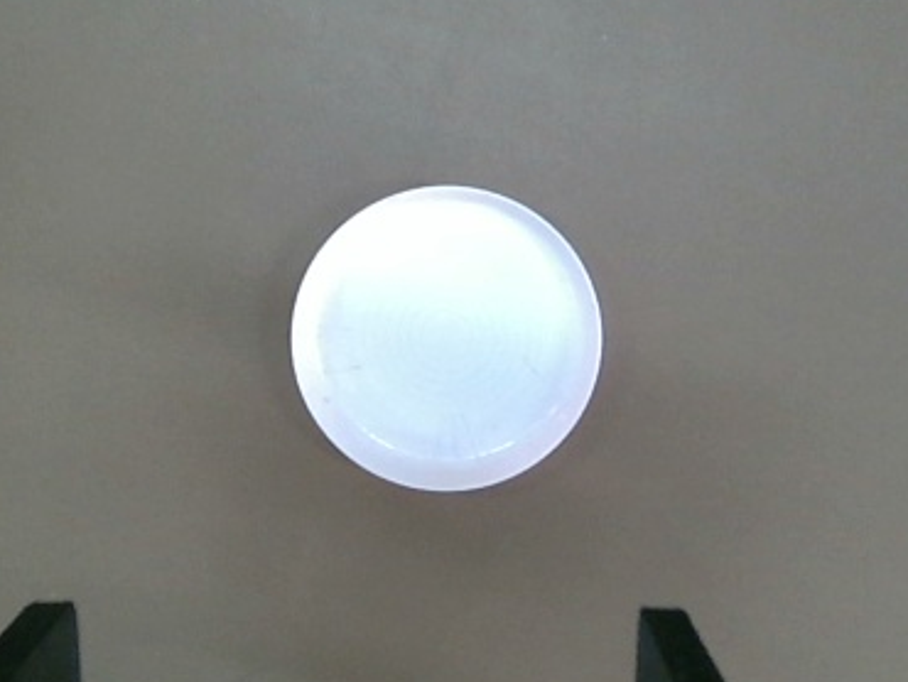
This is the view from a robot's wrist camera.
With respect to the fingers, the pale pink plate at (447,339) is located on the right.
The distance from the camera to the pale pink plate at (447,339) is 57.6 cm.
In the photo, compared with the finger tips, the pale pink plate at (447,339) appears higher.
